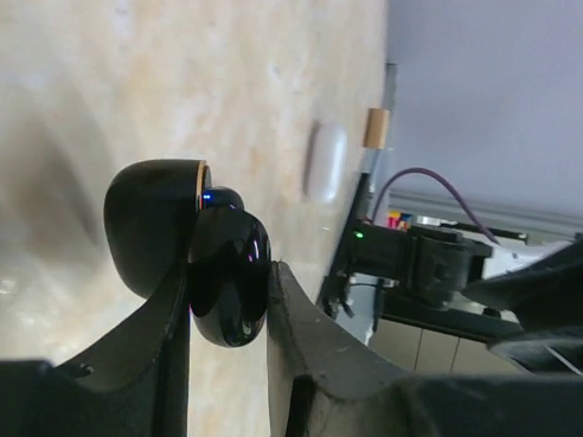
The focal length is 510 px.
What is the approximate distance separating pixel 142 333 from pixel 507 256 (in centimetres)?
59.5

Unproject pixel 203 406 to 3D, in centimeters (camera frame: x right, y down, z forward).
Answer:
(-5.2, 10.9, 29.4)

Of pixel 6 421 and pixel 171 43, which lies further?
pixel 171 43

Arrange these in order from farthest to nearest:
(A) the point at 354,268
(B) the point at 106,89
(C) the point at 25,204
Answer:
1. (A) the point at 354,268
2. (B) the point at 106,89
3. (C) the point at 25,204

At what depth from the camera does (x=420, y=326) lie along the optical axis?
4.978 metres

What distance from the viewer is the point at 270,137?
319mm

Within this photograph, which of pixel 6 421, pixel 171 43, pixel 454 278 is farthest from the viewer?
pixel 454 278

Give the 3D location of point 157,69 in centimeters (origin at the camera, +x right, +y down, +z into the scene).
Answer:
(-5.0, -5.5, 18.5)

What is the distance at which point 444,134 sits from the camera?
868mm

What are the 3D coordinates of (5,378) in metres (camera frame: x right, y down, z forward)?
(-0.019, 0.010, 0.031)

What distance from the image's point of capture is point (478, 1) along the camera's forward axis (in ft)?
2.241

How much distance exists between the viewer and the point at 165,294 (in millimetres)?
113

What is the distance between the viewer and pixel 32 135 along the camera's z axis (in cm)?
13.2

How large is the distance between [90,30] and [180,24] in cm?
5.4

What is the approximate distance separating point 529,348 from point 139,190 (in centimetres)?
29.7

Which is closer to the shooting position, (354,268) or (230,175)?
(230,175)

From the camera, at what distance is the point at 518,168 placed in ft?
2.884

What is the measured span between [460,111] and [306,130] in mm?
503

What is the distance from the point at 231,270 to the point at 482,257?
517mm

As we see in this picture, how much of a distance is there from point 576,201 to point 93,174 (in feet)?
2.982

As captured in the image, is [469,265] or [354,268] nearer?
[469,265]

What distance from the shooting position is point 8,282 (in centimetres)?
13.3

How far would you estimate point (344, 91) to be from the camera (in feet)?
1.636
